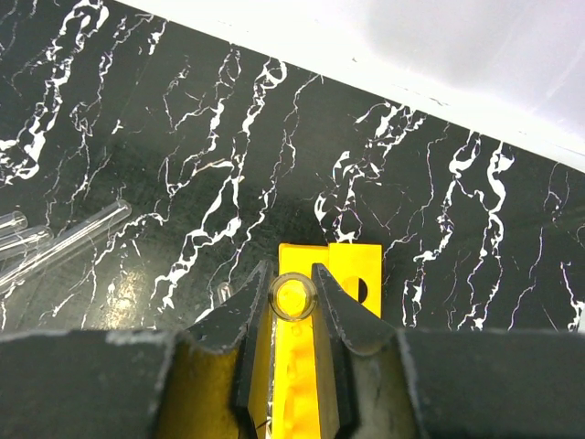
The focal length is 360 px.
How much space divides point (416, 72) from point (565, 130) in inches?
6.41

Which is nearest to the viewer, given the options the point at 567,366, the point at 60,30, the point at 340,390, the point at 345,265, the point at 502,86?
the point at 567,366

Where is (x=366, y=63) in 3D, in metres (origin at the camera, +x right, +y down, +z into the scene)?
(0.076, -0.170, 0.380)

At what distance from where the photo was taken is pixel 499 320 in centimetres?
34.9

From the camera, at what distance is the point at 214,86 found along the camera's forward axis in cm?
37.7

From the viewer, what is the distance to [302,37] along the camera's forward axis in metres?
0.371

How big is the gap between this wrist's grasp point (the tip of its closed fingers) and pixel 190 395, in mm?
101

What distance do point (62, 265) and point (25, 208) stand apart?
0.071 metres

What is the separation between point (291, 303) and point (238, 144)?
0.277m

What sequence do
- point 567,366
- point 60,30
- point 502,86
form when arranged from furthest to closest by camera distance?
1. point 60,30
2. point 502,86
3. point 567,366

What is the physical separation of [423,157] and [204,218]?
0.233 meters

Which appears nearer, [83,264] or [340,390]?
[340,390]

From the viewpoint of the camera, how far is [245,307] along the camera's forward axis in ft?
0.313

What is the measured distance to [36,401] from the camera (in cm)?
3.1

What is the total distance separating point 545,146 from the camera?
0.374 meters

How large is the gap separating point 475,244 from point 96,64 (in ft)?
1.438

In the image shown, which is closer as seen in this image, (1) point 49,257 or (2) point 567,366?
(2) point 567,366

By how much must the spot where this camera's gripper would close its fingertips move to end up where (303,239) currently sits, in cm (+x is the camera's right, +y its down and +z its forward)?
(0.9, -0.4, 20.7)

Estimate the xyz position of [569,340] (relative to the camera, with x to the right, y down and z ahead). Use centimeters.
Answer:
(2.6, 1.1, 3.4)

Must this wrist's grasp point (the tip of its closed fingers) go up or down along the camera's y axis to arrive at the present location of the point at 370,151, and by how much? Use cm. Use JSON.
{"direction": "up", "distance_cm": 9.4}

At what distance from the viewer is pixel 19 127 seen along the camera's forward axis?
366 mm

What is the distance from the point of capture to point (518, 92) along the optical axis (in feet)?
1.102

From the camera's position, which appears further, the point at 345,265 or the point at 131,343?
the point at 345,265

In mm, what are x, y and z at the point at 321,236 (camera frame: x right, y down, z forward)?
(25, 13, 357)

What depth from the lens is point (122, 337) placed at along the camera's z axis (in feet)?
0.114

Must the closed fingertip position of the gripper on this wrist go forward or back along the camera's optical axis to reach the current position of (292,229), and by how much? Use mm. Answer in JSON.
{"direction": "forward", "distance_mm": 208}

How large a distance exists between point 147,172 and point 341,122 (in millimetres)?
206
